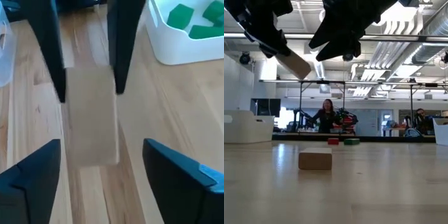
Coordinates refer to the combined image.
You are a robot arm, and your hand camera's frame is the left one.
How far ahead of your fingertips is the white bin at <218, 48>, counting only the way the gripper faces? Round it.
approximately 23 centimetres

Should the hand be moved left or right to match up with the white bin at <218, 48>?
right

